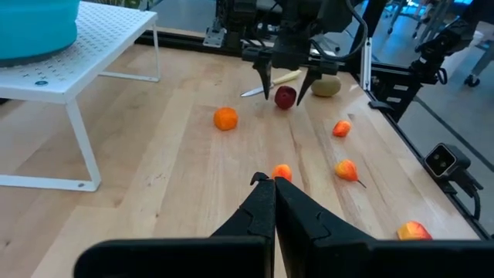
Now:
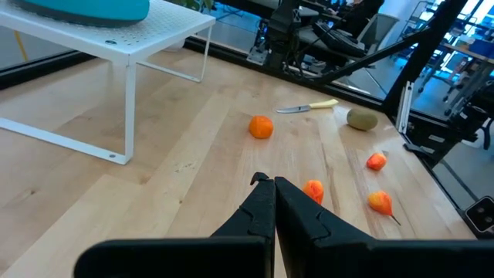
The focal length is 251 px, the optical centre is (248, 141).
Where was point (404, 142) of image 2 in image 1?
[369, 100]
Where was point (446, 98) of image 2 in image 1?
[415, 34]
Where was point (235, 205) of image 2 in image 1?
[213, 206]
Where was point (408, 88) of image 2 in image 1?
[367, 44]
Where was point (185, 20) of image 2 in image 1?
[122, 27]
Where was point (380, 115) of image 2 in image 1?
[345, 75]
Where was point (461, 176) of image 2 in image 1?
[436, 110]
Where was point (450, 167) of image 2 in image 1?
[425, 105]
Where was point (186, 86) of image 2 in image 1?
[144, 89]
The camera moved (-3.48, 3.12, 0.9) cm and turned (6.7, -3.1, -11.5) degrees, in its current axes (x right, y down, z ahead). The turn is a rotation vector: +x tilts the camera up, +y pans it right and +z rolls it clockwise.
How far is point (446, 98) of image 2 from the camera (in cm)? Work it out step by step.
In image 1: (415, 34)
Lens distortion: small
Corrected for the turn = (415, 34) rotated by (-6.7, 3.1, 11.5) degrees = (444, 100)
Shift in x = 444 − 446 = -2 px, too small to triangulate
Depth ≈ 398.6 cm
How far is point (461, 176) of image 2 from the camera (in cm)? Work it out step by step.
In image 1: (436, 110)
Lens distortion: small
Corrected for the turn = (436, 110) rotated by (-6.7, 3.1, 11.5) degrees = (458, 180)
Shift in y = 180 − 176 = 4 px, too small to triangulate
Depth ≈ 248.3 cm
